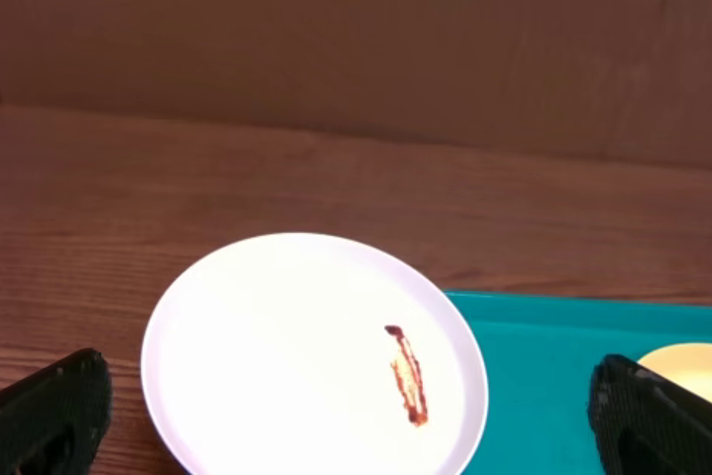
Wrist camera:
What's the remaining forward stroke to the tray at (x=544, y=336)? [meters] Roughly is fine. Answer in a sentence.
Moving straight along its axis, the tool tip reaches the level of the tray at (x=544, y=336) after 0.20m.
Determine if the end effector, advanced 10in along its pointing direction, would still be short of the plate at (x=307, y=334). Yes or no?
No.
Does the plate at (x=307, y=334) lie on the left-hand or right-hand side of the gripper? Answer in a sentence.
From the hand's current position, the plate at (x=307, y=334) is to the left.
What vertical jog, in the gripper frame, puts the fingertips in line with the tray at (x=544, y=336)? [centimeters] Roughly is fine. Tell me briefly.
It's 16cm down in the gripper's frame.
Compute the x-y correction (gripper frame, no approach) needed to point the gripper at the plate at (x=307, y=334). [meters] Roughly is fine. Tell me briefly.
Go 0.03m to the left and 0.14m down.
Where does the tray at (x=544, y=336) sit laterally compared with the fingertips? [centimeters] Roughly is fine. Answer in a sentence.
Compared with the fingertips, the tray at (x=544, y=336) sits off to the side by 13cm to the right.
